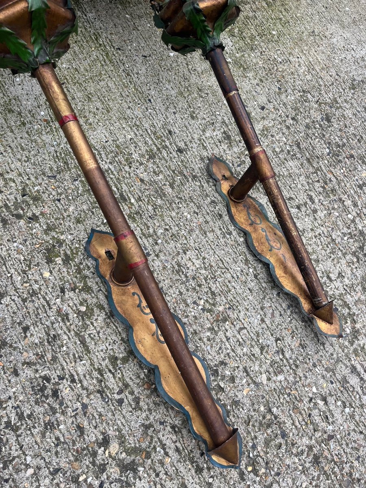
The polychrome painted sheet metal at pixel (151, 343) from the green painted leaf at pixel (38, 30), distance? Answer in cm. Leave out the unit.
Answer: 42.2
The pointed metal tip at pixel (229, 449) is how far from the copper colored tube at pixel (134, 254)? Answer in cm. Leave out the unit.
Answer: 25.9
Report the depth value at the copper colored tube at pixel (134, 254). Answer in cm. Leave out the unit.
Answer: 69.8
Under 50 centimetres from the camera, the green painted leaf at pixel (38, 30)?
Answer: No.
